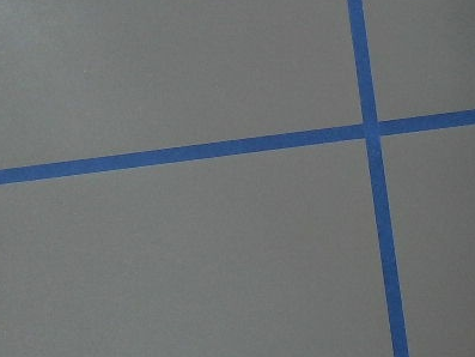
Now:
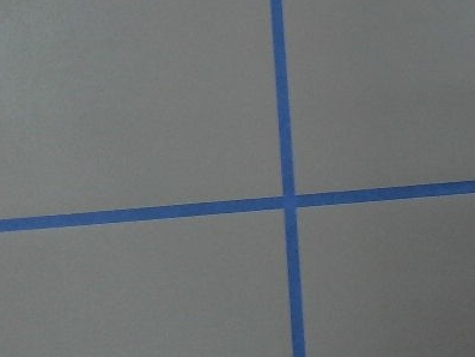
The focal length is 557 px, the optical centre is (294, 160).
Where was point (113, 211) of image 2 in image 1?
[164, 150]
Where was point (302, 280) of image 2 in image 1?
[390, 220]
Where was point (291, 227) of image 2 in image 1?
[375, 157]
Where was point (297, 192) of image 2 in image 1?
[379, 118]
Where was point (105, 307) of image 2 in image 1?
[163, 260]
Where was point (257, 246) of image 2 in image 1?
[336, 182]
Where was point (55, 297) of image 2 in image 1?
[104, 252]
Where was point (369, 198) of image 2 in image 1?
[464, 121]
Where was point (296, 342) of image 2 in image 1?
[387, 290]
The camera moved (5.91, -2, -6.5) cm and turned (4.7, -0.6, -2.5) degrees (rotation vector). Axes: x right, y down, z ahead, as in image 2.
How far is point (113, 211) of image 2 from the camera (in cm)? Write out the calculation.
In image 1: (164, 150)
Lens distortion: small
With the camera's turn undone = (164, 150) rotated by (-4.7, 0.6, 2.5) degrees = (170, 190)
Disparity in x = 170 - 113 = 57 px
Pixels from centre = 170 - 294 = -124 px
Depth = (focal length * move right - pixels from centre * move ahead) / disparity = (557 * 5.91 - (-124) * (-6.5)) / 57 = (3291.87 - 806) / 57 = 2485.87 / 57 = 43.6 cm
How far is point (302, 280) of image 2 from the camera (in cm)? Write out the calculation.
In image 1: (390, 220)
Lens distortion: small
With the camera's turn undone = (390, 220) rotated by (-4.7, 0.6, 2.5) degrees = (394, 271)
Disparity in x = 394 - 302 = 92 px
Pixels from centre = 394 - 294 = 100 px
Depth = (focal length * move right - pixels from centre * move ahead) / disparity = (557 * 5.91 - 100 * (-6.5)) / 92 = (3291.87 - (-650)) / 92 = 3941.87 / 92 = 42.8 cm
